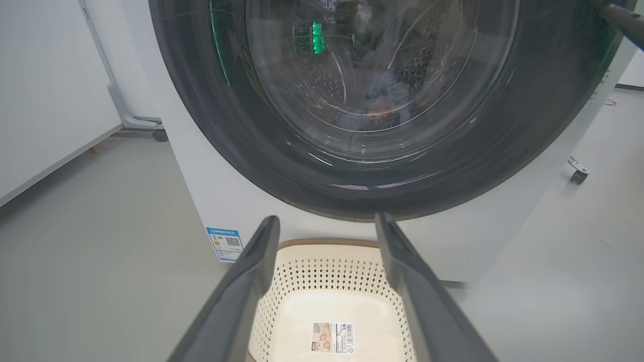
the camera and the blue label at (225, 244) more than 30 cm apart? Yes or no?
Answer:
yes
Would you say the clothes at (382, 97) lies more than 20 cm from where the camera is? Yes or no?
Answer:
yes
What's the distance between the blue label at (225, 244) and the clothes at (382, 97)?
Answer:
41.7 cm
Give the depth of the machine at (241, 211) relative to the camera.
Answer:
45.7 cm
